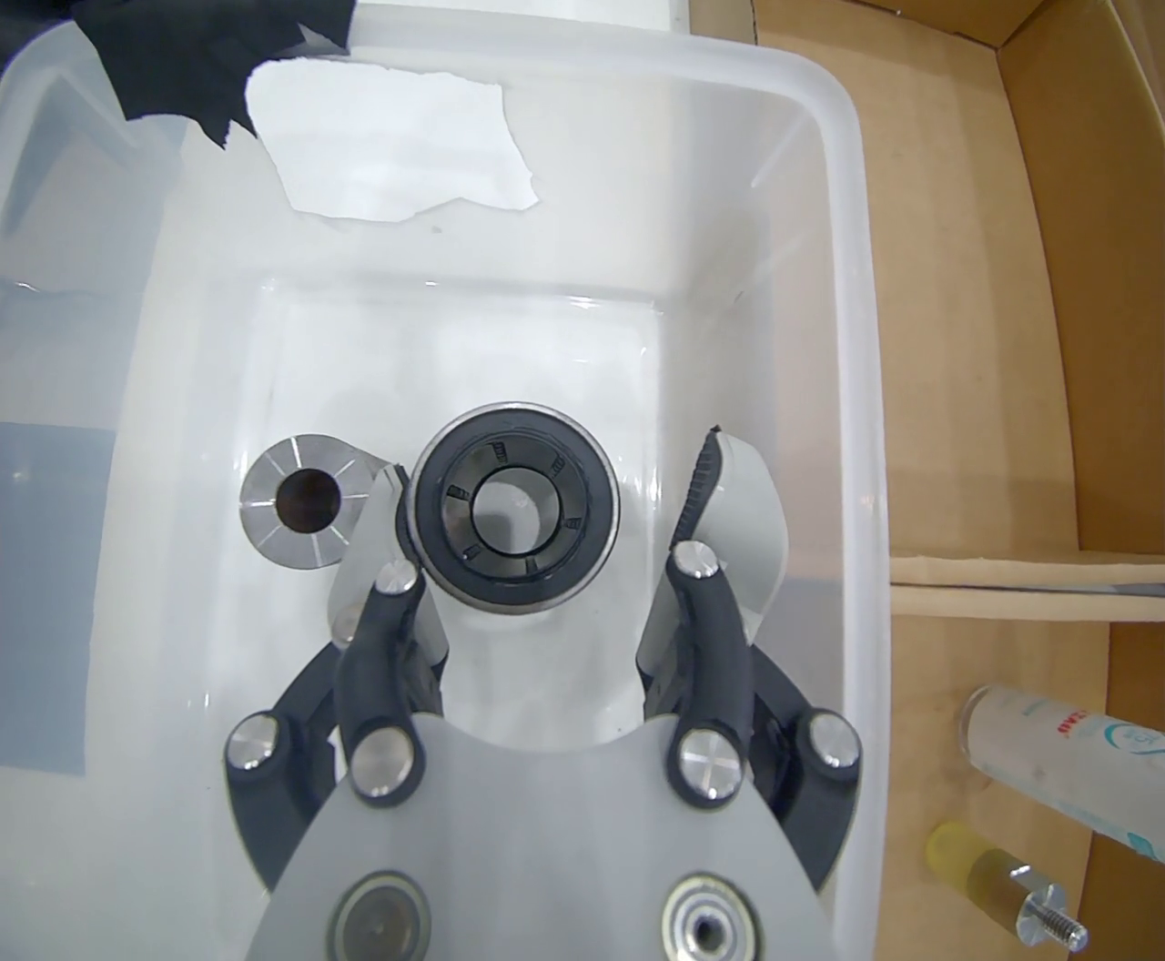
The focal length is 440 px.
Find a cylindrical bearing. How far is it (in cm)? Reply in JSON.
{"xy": [511, 495], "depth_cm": 17.5}
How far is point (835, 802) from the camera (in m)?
0.062
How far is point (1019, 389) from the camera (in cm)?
19.9
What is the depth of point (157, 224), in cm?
13.4
